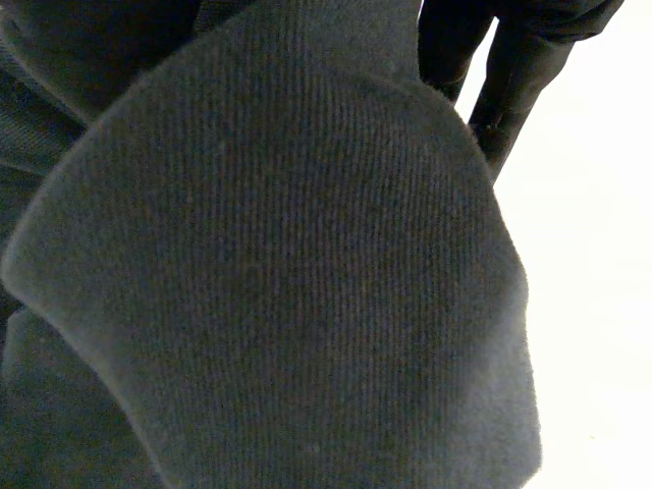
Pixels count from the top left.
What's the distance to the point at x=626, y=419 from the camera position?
The depth is 17.4 inches.
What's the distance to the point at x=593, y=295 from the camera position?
The depth is 19.9 inches.
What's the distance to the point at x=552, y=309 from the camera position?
The depth is 19.6 inches.
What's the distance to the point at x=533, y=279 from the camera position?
The depth is 20.2 inches.
